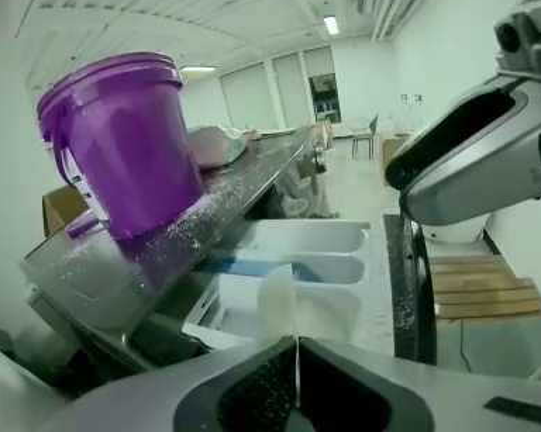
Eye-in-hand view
<question>Which is farther from the spot the photo was taken from, the white scoop seen at [286, 300] or pixel [173, 48]? Use a full sentence.</question>
<answer>Of the white scoop seen at [286, 300] and pixel [173, 48], the more remote from the camera is pixel [173, 48].</answer>
<question>Depth estimate for pixel [157, 149], please. (in metres) A rough figure will do. Use a full sentence.</question>
<answer>The camera sees pixel [157, 149] at a depth of 0.2 m.</answer>
<question>Please identify which of pixel [116, 315] and pixel [402, 45] is nearest the camera. Use a full sentence.</question>
<answer>In the comparison between pixel [116, 315] and pixel [402, 45], the closer to the camera is pixel [116, 315].</answer>
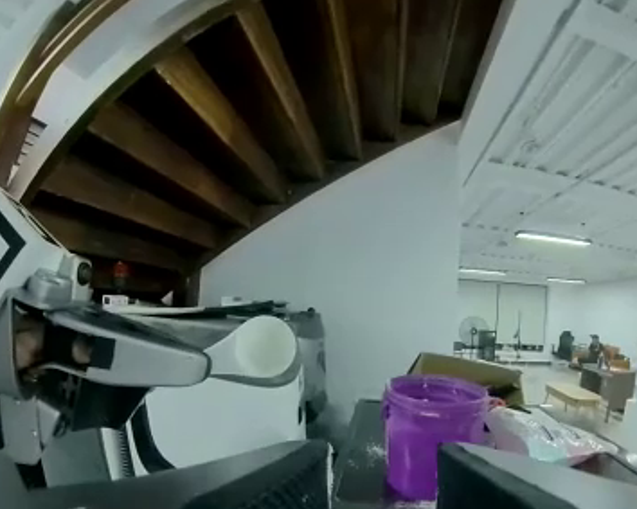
<question>Which is farther from the spot the photo was taken from, the scoop seen at [267, 349] or the bucket seen at [434, 432]? Use a full sentence.</question>
<answer>Of the scoop seen at [267, 349] and the bucket seen at [434, 432], the more remote from the camera is the bucket.</answer>
<question>Depth estimate for pixel [618, 240], please. (in metres) A rough figure will do. Use a full sentence.</question>
<answer>The camera sees pixel [618, 240] at a depth of 2.7 m.</answer>
<question>Please identify which of pixel [319, 319] and pixel [456, 177] is nearest the camera. Use a full sentence.</question>
<answer>In the comparison between pixel [319, 319] and pixel [456, 177], the closer to the camera is pixel [319, 319].</answer>
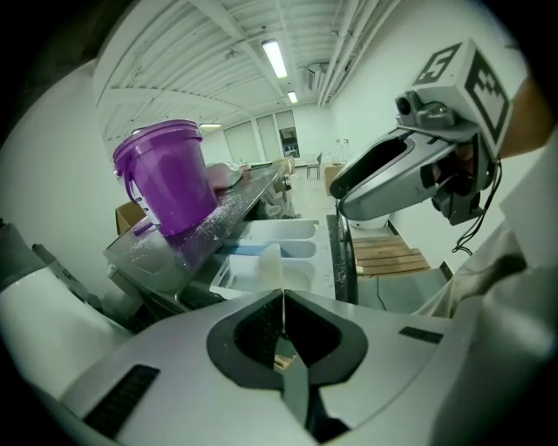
<question>Which is farther from the spot the photo was taken from, pixel [352, 229] or the drawer seen at [292, 248]? Use a full sentence.</question>
<answer>Of pixel [352, 229] and the drawer seen at [292, 248], the more remote from the camera is pixel [352, 229].</answer>
<question>Depth estimate for pixel [392, 258], please. (in metres) A rough figure will do. Use a full sentence.</question>
<answer>The camera sees pixel [392, 258] at a depth of 1.1 m.</answer>
<question>Please identify which of pixel [213, 133] and pixel [240, 254] is nearest the camera. Use a full sentence.</question>
<answer>In the comparison between pixel [213, 133] and pixel [240, 254], the closer to the camera is pixel [240, 254].</answer>
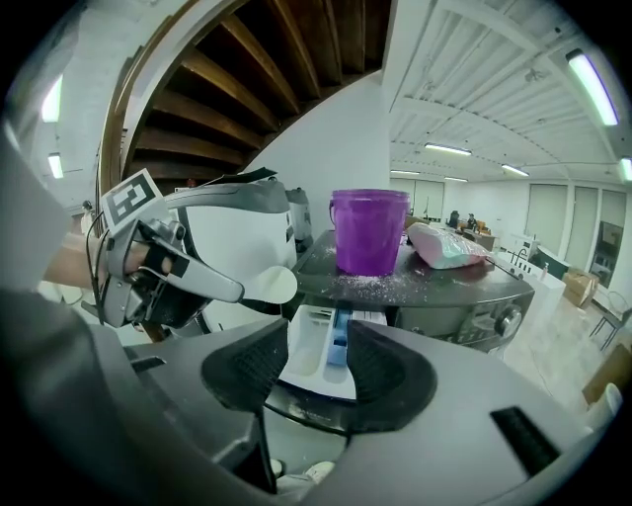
<question>Which is farther from the spot the photo was taken from, pixel [213, 240] or the white scoop seen at [266, 286]? Use a full sentence.</question>
<answer>Of pixel [213, 240] and the white scoop seen at [266, 286], the more remote from the camera is pixel [213, 240].</answer>
<question>Please identify which of pixel [355, 276] and pixel [328, 223] is nearest the camera. Use a full sentence.</question>
<answer>In the comparison between pixel [355, 276] and pixel [328, 223], the closer to the camera is pixel [355, 276].</answer>
